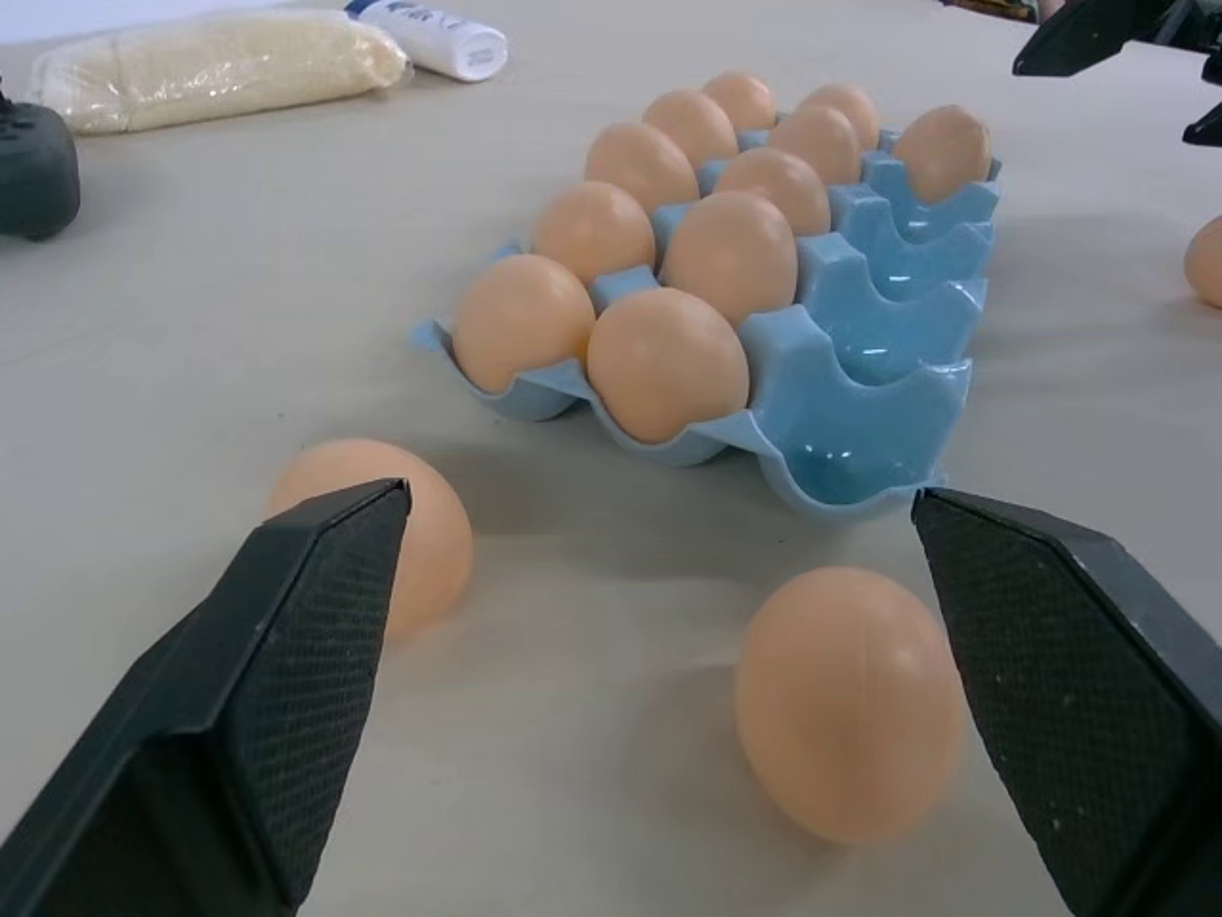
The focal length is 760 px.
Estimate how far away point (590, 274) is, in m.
0.224
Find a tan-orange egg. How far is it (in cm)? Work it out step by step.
Location: (732, 253)
Edge pixels: (683, 222), (796, 289)
Apparent size = sqrt((796 - 683)**2 + (289 - 222)**2) = 131 px
Real size ~ 3.9 cm
Distance from the camera = focal length * real size / apparent size = 760 * 3.9 / 131 = 22.6 cm
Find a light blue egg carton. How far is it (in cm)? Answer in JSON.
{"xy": [860, 421], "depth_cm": 20.1}
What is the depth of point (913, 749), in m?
0.119
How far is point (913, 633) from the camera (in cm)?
12.8
